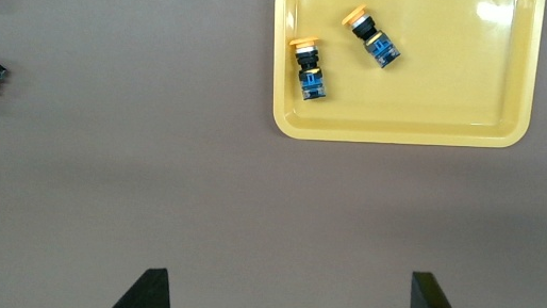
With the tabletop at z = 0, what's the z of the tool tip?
The drop is 40.8 cm.

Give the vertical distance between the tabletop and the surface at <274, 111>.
Its height is 1.9 cm.

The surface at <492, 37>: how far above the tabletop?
Its height is 0.0 cm.

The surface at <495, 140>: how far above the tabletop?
It's 1.9 cm up.

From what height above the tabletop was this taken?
The camera is at 55.9 cm.

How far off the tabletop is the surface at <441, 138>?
It's 1.5 cm up.

